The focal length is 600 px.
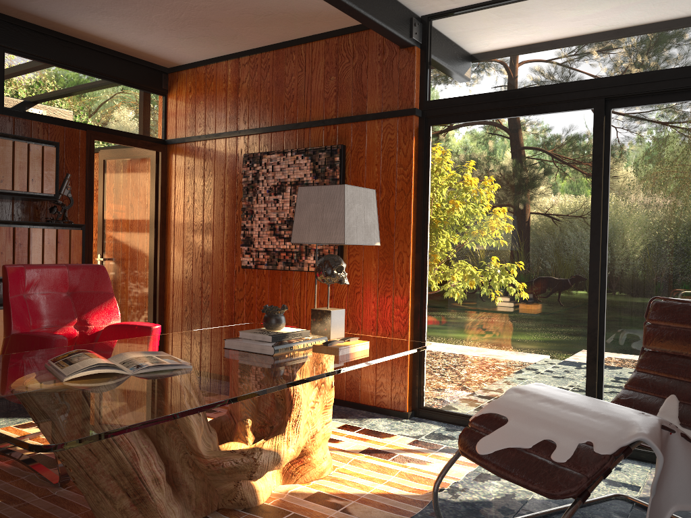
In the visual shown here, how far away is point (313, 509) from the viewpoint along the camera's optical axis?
2.44 metres

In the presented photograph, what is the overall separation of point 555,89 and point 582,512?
2.20 meters

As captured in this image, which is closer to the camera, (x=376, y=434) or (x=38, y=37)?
(x=376, y=434)

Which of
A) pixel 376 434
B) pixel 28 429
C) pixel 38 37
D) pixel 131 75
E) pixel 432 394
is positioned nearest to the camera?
pixel 28 429

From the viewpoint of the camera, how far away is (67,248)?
406 cm

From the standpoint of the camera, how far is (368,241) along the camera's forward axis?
287 centimetres

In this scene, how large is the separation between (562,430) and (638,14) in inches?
92.0

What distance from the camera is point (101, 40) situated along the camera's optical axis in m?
4.44

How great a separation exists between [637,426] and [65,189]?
3796mm

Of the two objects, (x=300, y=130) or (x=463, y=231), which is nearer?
(x=463, y=231)

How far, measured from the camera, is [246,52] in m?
4.57

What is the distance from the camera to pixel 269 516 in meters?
2.37

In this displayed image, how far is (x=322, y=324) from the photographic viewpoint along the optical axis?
2.88 m

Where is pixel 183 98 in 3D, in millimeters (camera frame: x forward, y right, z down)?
(4997, -1350, -1344)

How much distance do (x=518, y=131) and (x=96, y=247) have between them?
407 cm

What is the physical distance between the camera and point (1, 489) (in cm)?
257

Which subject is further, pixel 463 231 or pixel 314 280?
pixel 314 280

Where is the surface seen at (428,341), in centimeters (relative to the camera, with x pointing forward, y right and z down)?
(382, 53, 53)

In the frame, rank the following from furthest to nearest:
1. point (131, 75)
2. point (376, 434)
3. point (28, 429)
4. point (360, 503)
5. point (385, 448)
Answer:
point (131, 75), point (376, 434), point (385, 448), point (360, 503), point (28, 429)

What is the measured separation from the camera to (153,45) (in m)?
4.52

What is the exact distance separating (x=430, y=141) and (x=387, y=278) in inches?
36.5

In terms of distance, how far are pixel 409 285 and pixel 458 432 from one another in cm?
94

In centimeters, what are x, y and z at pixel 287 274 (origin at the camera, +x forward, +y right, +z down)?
(437, -43, 12)
